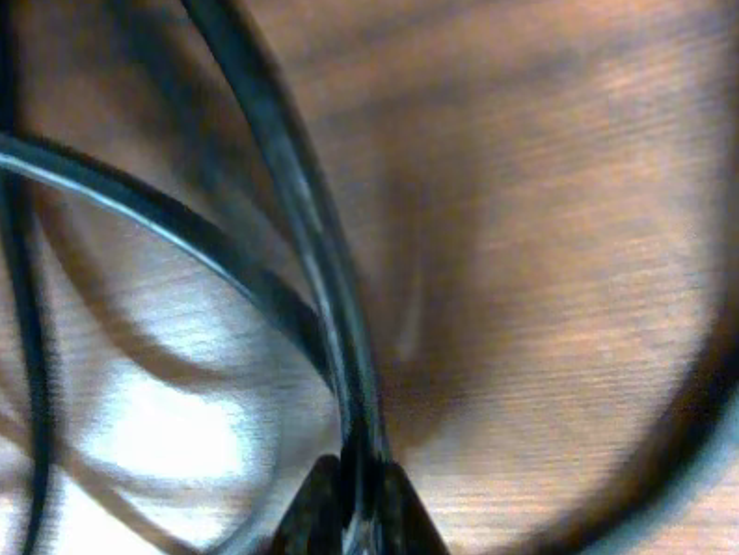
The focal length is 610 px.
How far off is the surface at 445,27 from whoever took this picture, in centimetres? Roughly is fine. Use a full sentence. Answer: Measured from the camera, the surface at 445,27 is 7 centimetres away.
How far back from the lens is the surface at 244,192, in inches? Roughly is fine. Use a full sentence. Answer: Relative to the camera, the surface at 244,192 sits at a depth of 4 inches.
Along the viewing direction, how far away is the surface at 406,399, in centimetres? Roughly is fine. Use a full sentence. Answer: In this image, the depth of the surface at 406,399 is roughly 10 centimetres.
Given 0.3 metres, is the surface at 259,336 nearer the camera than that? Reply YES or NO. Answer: YES.
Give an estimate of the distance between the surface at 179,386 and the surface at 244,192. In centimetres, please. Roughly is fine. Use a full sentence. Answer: The distance of the surface at 179,386 from the surface at 244,192 is about 4 centimetres.
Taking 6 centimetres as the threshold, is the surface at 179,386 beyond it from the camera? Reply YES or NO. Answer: YES.
